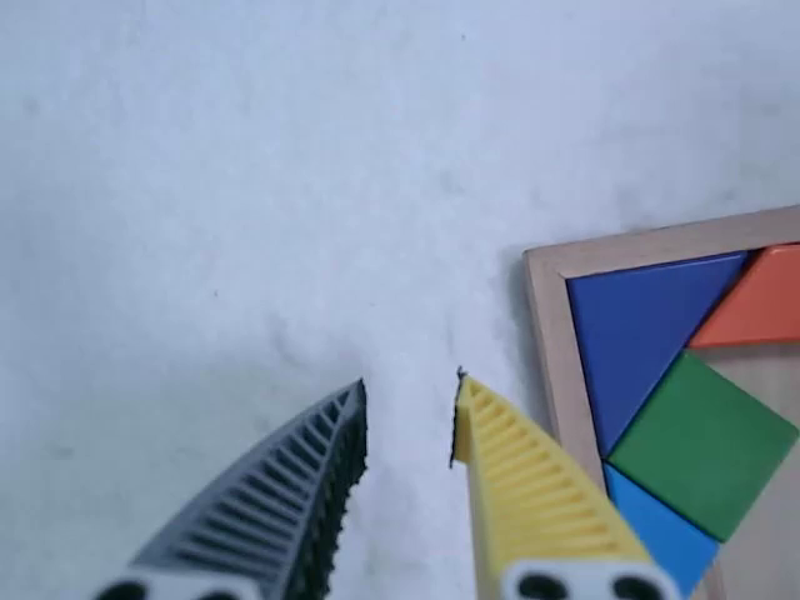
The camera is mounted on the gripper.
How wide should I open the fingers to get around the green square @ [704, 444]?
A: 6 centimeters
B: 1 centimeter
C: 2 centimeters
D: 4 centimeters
D
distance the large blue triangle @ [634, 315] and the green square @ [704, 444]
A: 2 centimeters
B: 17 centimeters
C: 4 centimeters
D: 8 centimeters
C
